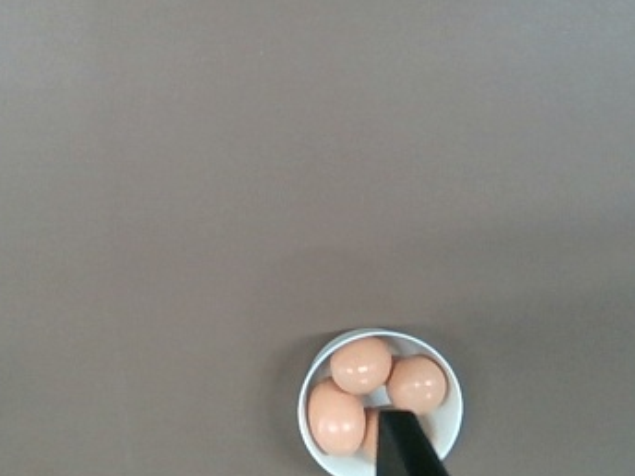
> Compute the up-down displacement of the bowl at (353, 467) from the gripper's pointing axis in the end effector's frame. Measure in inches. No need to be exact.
8 inches down
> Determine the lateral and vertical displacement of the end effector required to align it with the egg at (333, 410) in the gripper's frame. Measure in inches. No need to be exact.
4 inches right, then 6 inches down
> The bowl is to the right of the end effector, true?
yes
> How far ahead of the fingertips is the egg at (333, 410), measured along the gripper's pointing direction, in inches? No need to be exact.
13 inches
